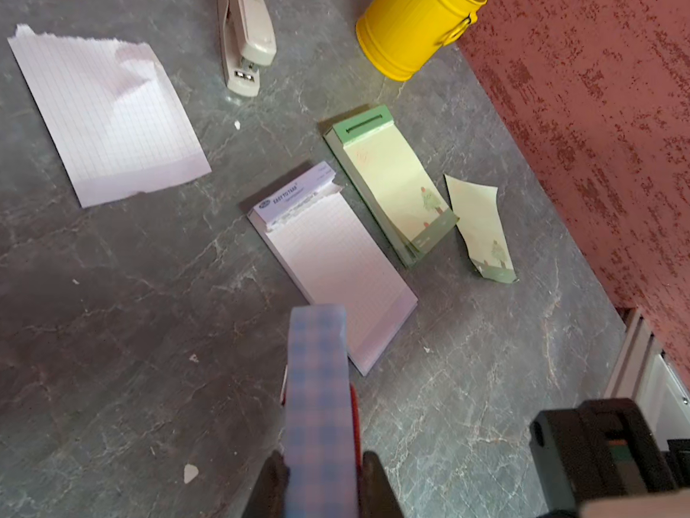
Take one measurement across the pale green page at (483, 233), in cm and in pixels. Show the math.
True size ≈ 11.5 cm
Opposite edges: (471, 183), (494, 279)
Size in pixels = √((494 - 471)² + (279 - 183)²) = 99 px
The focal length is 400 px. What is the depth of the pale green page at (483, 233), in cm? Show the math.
Distance = focal length · true size / size in pixels = 400 · 11.5 / 99 = 46.5 cm
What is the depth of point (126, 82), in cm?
28.8
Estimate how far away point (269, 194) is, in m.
0.326
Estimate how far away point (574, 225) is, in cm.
65.3
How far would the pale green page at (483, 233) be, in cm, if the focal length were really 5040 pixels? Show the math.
Distance = focal length · true size / size in pixels = 5040 · 11.5 / 99 = 585.5 cm
